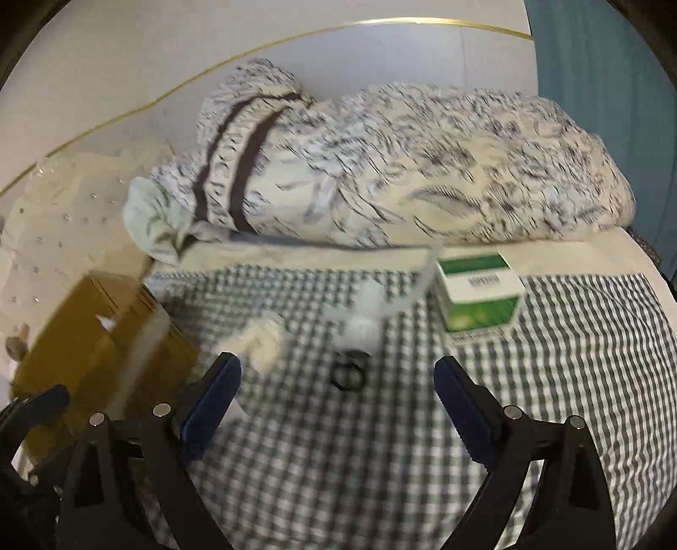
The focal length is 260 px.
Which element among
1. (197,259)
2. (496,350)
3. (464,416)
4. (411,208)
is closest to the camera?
(464,416)

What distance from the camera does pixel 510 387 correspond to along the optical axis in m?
0.219

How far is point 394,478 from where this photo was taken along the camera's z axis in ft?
0.597

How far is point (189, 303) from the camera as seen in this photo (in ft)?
1.363

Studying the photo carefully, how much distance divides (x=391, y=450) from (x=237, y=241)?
531mm

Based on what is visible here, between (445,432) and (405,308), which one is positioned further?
(405,308)

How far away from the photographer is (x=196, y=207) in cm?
44.9

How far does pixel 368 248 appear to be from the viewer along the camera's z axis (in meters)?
0.453

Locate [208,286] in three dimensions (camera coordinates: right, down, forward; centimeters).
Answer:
(-23.7, 0.4, 43.6)

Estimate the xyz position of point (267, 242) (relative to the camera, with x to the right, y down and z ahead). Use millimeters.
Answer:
(-154, -89, 544)

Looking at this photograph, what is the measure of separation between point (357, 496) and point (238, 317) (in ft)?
0.983

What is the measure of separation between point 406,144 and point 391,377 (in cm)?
36.0

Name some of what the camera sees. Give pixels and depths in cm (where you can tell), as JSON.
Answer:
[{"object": "cream headboard", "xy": [47, 212]}, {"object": "patterned duvet roll", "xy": [402, 178], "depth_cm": 37.3}, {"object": "black ring", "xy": [349, 372]}, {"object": "green-and-white carton", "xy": [480, 292], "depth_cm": 23.4}, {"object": "crumpled white tissue", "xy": [265, 339], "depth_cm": 29.4}, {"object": "pale green cloth", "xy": [157, 220], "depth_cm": 51.8}]

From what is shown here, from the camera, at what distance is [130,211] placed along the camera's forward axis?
50.9 centimetres

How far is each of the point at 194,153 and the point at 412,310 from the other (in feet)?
1.851

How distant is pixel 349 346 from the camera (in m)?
0.274

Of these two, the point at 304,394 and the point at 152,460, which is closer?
the point at 152,460

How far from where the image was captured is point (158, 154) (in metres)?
1.137
